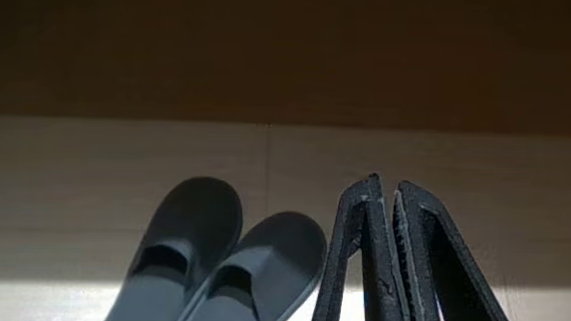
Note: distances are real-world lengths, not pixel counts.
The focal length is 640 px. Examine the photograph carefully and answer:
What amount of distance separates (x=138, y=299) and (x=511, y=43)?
750 mm

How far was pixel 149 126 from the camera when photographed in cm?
95.7

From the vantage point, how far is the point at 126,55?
1.047 meters

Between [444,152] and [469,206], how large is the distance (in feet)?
0.335

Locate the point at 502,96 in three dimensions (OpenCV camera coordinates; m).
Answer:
(0.349, -0.103, 1.019)

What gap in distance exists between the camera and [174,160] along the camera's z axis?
0.919 meters

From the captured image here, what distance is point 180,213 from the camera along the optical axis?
809 millimetres

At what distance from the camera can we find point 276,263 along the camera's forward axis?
2.467 feet

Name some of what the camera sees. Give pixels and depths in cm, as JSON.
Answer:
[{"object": "pale floor", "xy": [495, 190], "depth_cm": 90.1}, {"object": "slippers", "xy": [211, 286], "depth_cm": 76.9}]

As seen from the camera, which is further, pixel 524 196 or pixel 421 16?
pixel 421 16

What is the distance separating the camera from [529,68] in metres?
1.062

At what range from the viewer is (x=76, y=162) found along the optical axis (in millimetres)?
913

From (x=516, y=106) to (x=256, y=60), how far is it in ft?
1.377

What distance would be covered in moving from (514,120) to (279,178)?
385mm

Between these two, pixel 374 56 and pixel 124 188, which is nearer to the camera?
pixel 124 188

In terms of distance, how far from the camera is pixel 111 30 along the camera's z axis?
1082mm

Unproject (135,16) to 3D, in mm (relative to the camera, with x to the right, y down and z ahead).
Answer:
(-244, -233, 1106)
